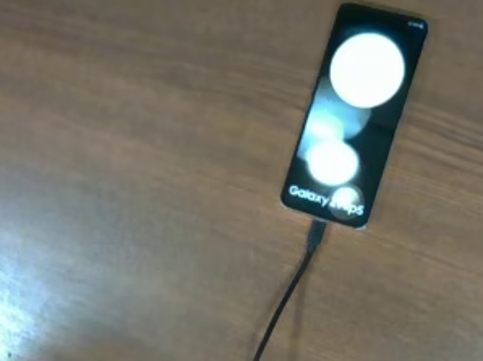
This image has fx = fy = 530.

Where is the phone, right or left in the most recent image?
right
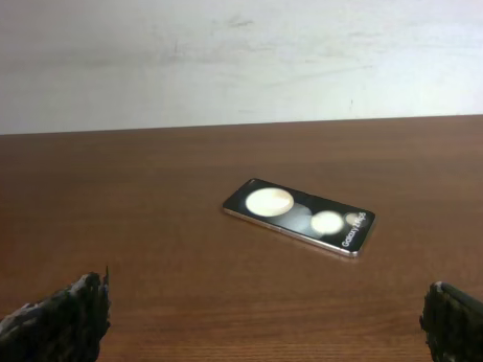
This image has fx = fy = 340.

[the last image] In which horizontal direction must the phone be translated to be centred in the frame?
left
